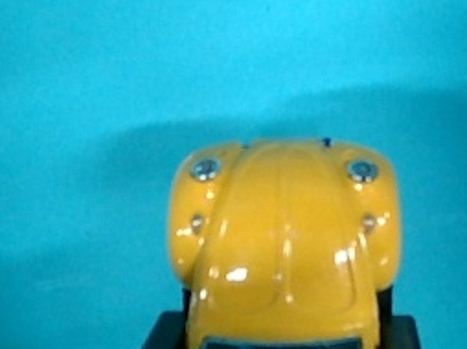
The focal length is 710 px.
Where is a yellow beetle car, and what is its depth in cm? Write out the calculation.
Location: (285, 226)
Endpoints: (188, 337), (377, 337)
Size in the image = 377 - 188 = 189 px
True size ≈ 3.6 cm
Distance from the camera = focal length · true size / size in the image = 710 · 3.6 / 189 = 13.5 cm
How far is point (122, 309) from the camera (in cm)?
20.9
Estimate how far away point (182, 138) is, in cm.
19.1
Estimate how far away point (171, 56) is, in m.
0.182
